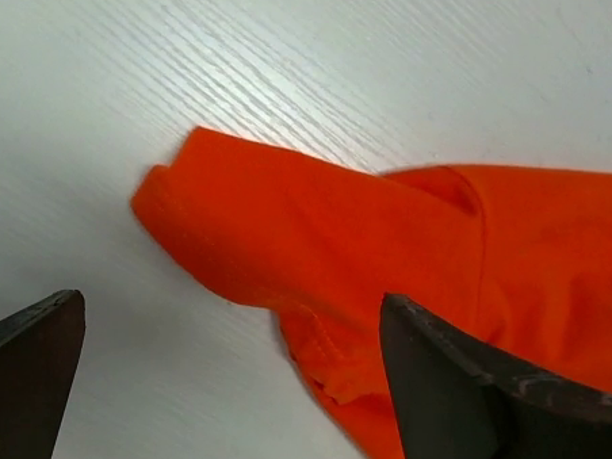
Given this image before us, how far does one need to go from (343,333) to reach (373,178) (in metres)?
0.074

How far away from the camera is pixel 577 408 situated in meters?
0.073

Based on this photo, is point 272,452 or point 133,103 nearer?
point 133,103

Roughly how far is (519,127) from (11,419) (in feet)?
0.860

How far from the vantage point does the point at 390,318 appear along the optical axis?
0.465 ft

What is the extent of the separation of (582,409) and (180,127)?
19.9 centimetres

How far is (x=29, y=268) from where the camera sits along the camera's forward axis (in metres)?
0.225

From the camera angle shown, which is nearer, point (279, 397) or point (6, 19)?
point (6, 19)

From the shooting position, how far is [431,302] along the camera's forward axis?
0.864 feet

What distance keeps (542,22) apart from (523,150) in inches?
2.47

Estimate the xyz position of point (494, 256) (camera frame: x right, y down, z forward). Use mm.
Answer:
(92, 14, 272)

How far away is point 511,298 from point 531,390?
207mm

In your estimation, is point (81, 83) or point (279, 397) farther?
point (279, 397)

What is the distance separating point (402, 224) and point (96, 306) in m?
0.147

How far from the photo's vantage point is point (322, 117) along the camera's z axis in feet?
0.827

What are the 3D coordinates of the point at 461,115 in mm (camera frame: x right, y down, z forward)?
(75, -56, 272)

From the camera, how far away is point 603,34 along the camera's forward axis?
0.287m

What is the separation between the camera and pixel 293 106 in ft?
0.812

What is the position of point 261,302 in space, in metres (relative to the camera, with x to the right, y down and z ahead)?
(-0.021, 0.034, 0.248)

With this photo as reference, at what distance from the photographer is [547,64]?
0.281 metres

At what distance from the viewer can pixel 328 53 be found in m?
0.249
